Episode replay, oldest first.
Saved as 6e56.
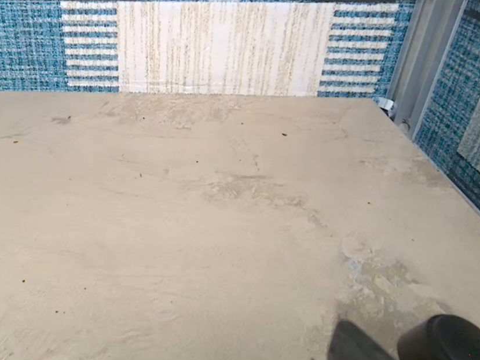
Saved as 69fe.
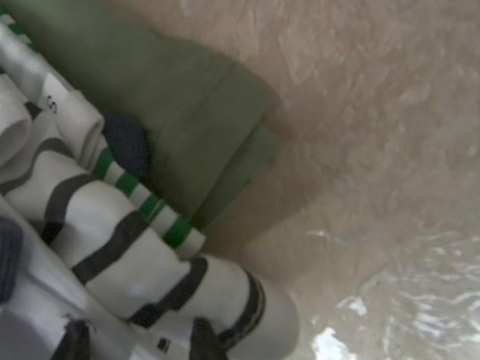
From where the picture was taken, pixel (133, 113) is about 11.4 cm away.
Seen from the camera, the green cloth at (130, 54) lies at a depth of 11.5 cm.
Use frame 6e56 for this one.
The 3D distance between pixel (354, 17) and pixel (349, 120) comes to 11.0 cm.
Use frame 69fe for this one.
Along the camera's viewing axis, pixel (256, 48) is 12.8 cm out.
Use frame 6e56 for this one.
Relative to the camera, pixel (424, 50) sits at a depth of 47.2 cm.
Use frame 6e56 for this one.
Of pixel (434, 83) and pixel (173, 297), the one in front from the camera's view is pixel (173, 297).
